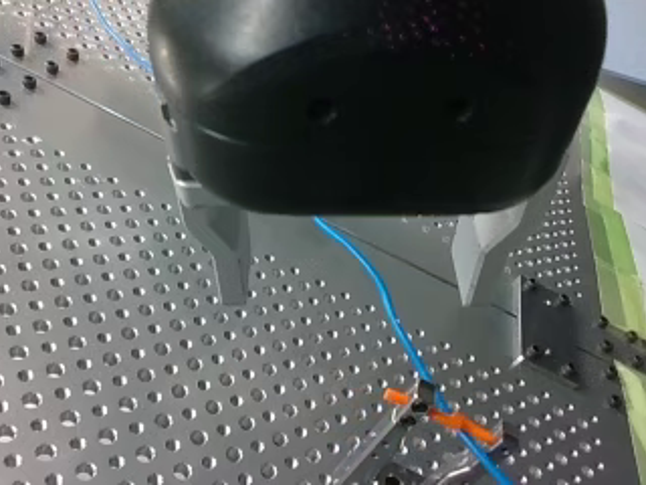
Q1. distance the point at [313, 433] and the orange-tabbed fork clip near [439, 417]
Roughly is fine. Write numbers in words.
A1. one hundred eighty-six millimetres

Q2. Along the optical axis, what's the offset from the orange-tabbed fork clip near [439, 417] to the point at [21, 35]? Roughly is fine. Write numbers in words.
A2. three hundred thirty-two millimetres

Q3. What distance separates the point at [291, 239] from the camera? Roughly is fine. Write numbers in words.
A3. four hundred fifty-two millimetres

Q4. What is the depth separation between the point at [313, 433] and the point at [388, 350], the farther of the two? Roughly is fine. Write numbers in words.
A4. sixty-eight millimetres

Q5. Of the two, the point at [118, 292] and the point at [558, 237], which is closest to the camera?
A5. the point at [118, 292]

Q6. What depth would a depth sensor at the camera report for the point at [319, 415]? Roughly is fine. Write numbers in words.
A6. three hundred fifty millimetres

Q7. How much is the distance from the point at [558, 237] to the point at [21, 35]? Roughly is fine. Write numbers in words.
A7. five hundred fifteen millimetres

